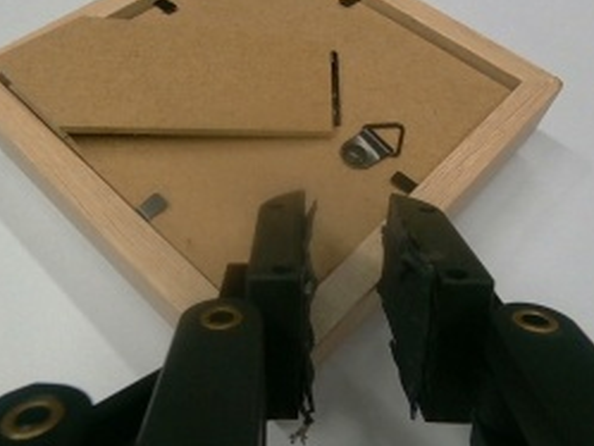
the surface at (533, 311) vs the surface at (514, 94) farther: surface at (514, 94)
the surface at (89, 46) depth value (millimetres): 137
the surface at (103, 268) observed depth (millimetres): 141
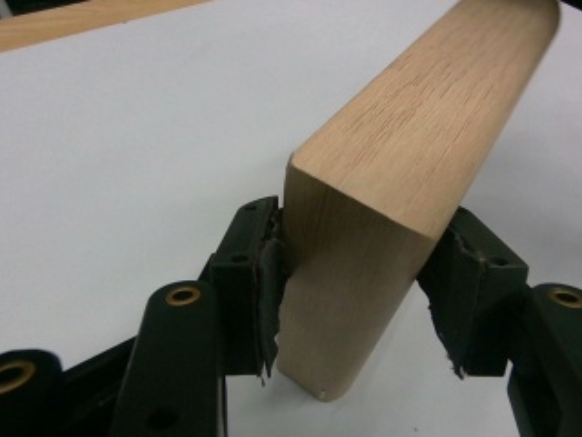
the surface at (342, 416) vs the surface at (428, 321) farther: surface at (428, 321)
the surface at (33, 135) depth value (millimetres): 249
the surface at (19, 263) observed depth (millimetres): 195
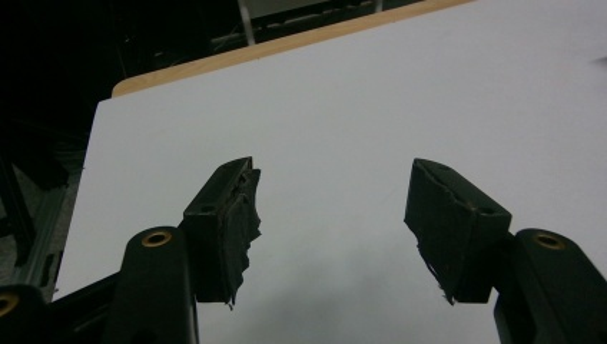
the surface at (520, 115) vs the surface at (347, 26) farther: surface at (347, 26)
the surface at (430, 298) depth value (millimetres): 167
the surface at (209, 13) observed depth (millimetres): 1855
